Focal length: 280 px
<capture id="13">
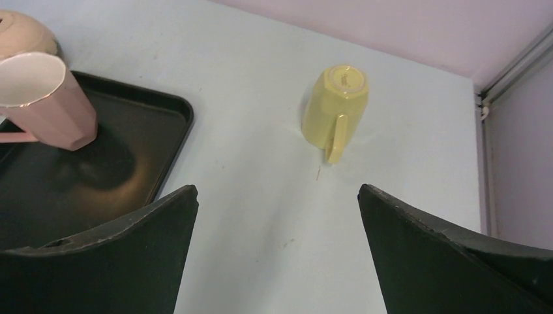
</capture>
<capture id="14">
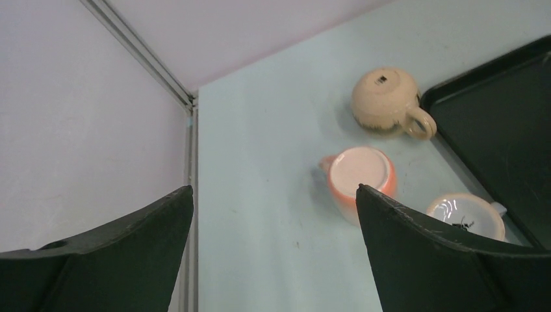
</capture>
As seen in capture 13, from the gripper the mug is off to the left.
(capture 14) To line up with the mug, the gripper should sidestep right.
